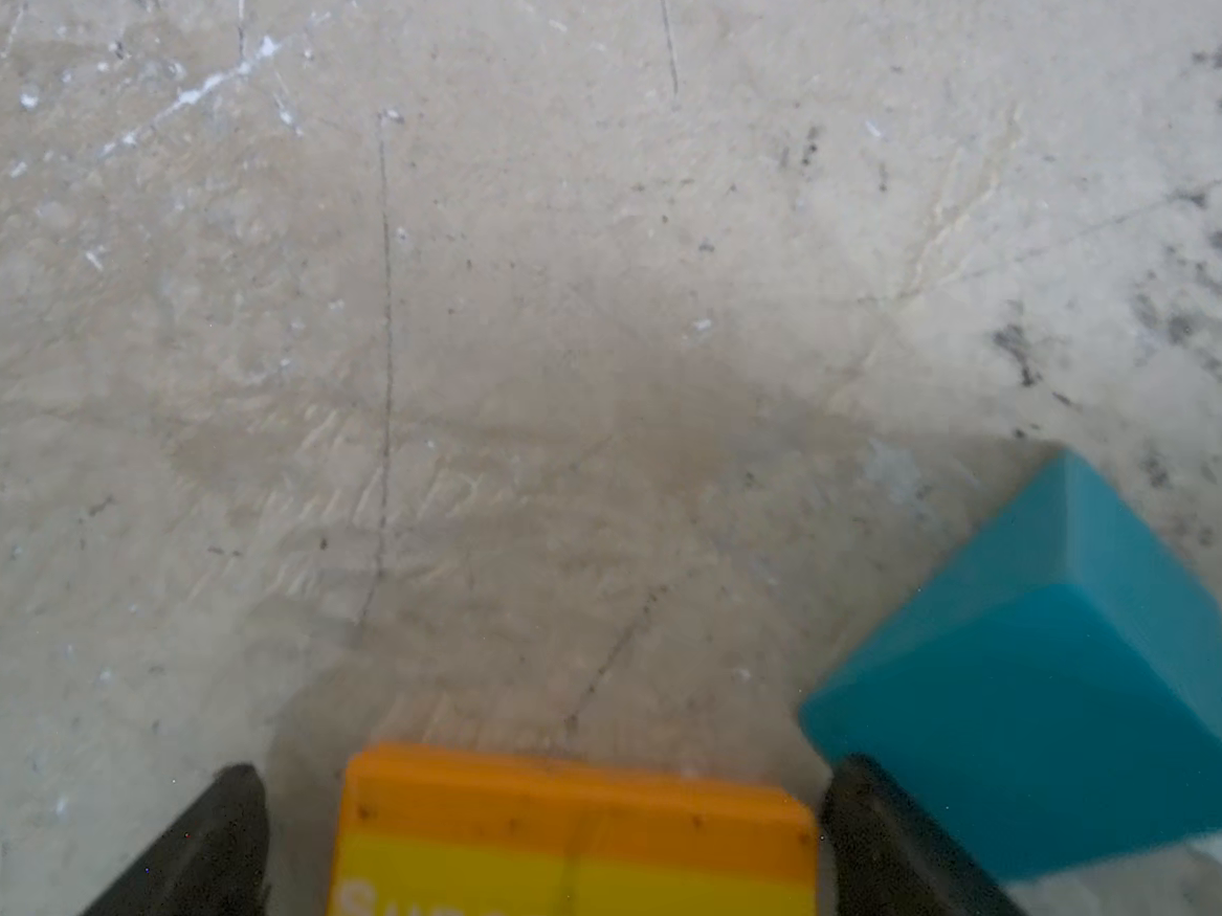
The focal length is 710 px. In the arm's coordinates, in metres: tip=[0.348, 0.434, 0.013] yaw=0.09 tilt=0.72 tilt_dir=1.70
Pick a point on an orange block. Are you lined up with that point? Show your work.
Orange block: at (569, 891)
Spot straight below the gripper: (537, 807)
Gap right in the image ~ 0.005 m
Gap up in the image ~ -0.005 m
Image right, in the arm's axes = (cos(yaw), sin(yaw)) = (cos(0.09), sin(0.09)) = (0.996, 0.090)
Image up, in the arm's axes = (-sin(yaw), cos(yaw)) = (-0.090, 0.996)
Move = gap right * image right + gap up * image up = 0.005 * (0.996, 0.090) + (-0.005) * (-0.090, 0.996) = (0.005, -0.005) m
New position = tip + move = (0.348, 0.434) + (0.005, -0.005) = (0.353, 0.429) m
Distance to move = sqrt(0.005**2 + (-0.005)**2) = 0.007 m
Lined up (within 0.02 m)? 0.007 < 0.02, so yes
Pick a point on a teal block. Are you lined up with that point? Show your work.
Teal block: at (1052, 684)
Spot straight below the gripper: (537, 807)
Gap right in the image ~ 0.059 m
Gap up in the image ~ 0.017 m
Image right, in the arm's axes = (cos(yaw), sin(yaw)) = (cos(0.09), sin(0.09)) = (0.996, 0.090)
Image up, in the arm's axes = (-sin(yaw), cos(yaw)) = (-0.090, 0.996)
Move = gap right * image right + gap up * image up = 0.059 * (0.996, 0.090) + 0.017 * (-0.090, 0.996) = (0.057, 0.022) m
New position = tip + move = (0.348, 0.434) + (0.057, 0.022) = (0.405, 0.456) m
Distance to move = sqrt(0.057**2 + 0.022**2) = 0.061 m
Lined up (within 0.02 m)? 0.061 >= 0.02, so no
